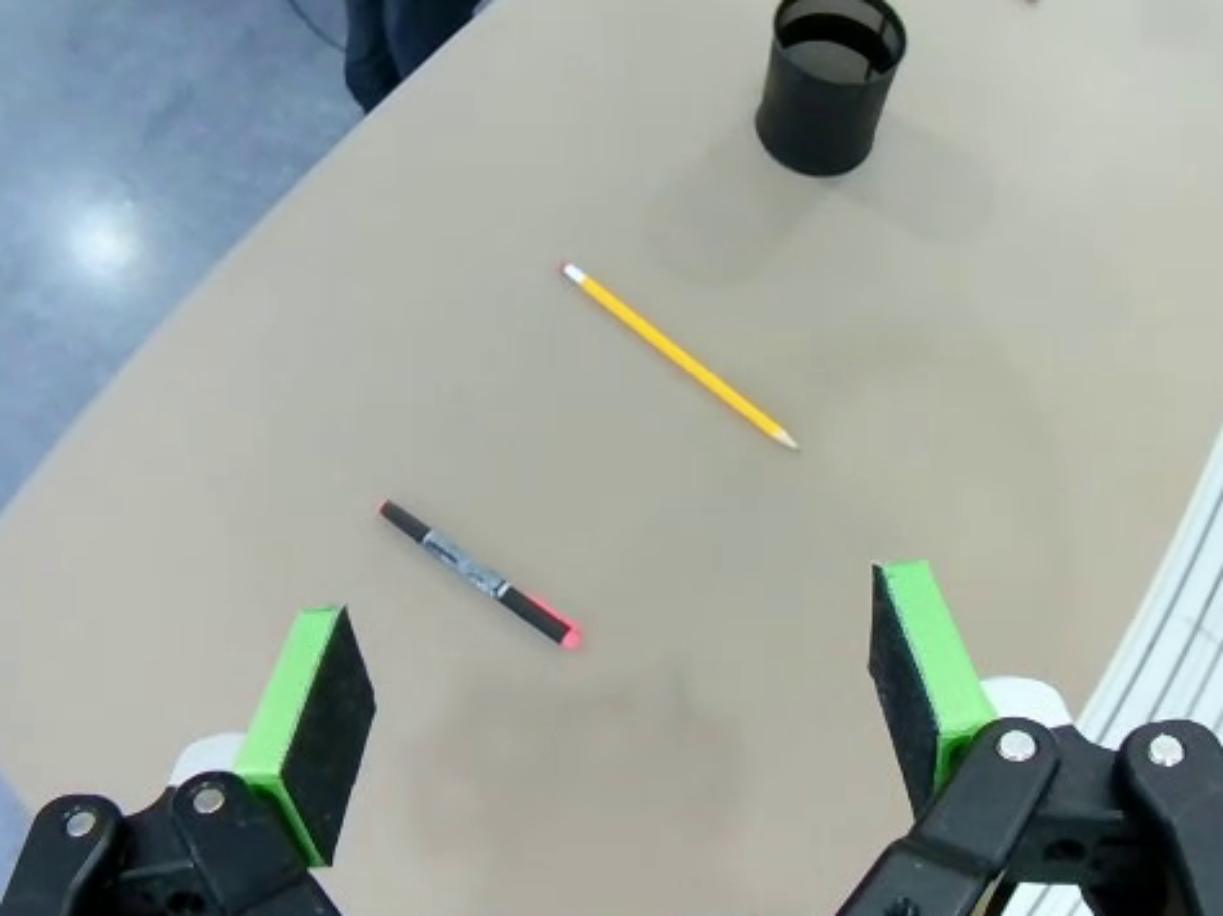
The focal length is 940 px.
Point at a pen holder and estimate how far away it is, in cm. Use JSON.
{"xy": [837, 34], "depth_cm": 57.7}
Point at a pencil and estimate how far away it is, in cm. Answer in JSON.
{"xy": [579, 277], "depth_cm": 58.1}
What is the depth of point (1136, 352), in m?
0.553
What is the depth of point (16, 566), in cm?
51.7
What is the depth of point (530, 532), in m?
0.523
